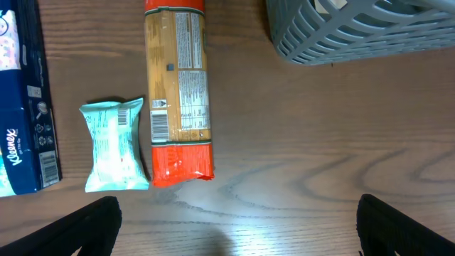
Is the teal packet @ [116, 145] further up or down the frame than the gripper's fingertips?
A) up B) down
A) up
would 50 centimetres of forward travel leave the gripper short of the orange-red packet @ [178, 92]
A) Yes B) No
B) No
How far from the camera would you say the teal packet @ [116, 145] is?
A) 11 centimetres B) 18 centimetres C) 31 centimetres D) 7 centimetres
C) 31 centimetres
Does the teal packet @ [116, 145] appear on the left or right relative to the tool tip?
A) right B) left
B) left
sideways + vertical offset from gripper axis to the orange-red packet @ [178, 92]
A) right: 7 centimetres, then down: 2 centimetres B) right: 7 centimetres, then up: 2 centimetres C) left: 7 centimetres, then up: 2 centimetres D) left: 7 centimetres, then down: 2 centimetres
D) left: 7 centimetres, then down: 2 centimetres
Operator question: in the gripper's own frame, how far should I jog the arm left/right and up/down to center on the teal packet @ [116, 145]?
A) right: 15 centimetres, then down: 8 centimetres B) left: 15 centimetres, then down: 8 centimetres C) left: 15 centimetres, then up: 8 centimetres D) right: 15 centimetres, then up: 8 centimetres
B) left: 15 centimetres, then down: 8 centimetres
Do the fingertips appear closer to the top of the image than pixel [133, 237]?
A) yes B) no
A) yes
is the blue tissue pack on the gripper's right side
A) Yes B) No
B) No
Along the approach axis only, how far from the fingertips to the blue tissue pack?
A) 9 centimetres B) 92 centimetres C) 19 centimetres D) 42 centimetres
C) 19 centimetres
